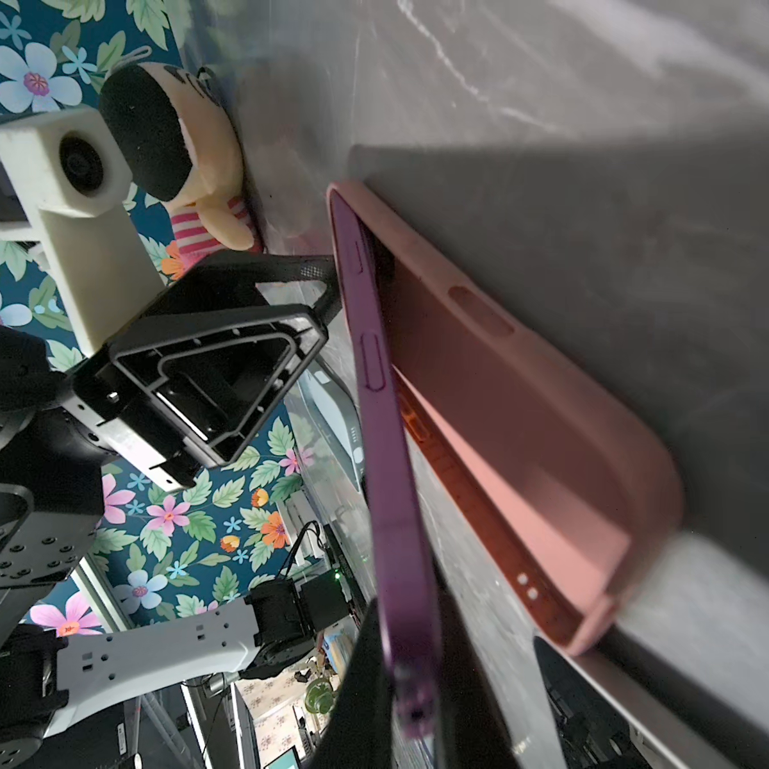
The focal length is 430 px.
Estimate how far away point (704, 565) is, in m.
0.08
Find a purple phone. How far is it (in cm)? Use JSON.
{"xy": [408, 607], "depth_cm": 6.1}
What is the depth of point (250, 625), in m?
0.52
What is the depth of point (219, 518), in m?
0.86
